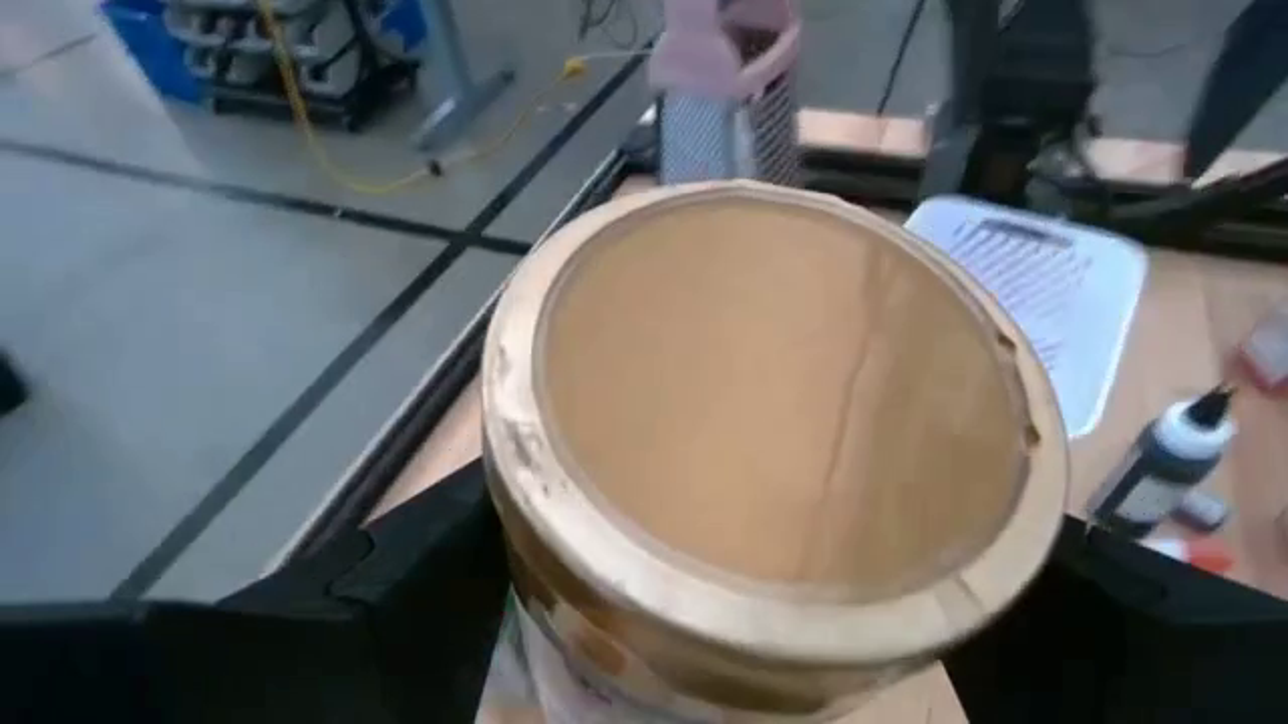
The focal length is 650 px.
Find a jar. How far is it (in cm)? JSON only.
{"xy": [775, 431], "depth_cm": 6.8}
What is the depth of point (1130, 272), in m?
0.427
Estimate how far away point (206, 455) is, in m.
1.646
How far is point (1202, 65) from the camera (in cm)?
264.1
